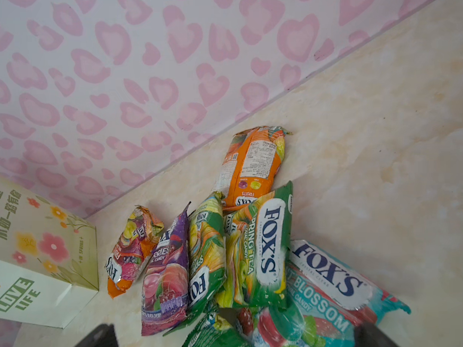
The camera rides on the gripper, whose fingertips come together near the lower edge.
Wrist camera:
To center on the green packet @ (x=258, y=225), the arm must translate right.
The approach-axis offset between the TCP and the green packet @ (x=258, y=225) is 19.1 centimetres.
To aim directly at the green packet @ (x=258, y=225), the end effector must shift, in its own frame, down.
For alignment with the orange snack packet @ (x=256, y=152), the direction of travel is right.
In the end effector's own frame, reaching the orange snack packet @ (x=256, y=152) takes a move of 3.4 centimetres to the right, 3.0 centimetres down and 31.1 centimetres forward.
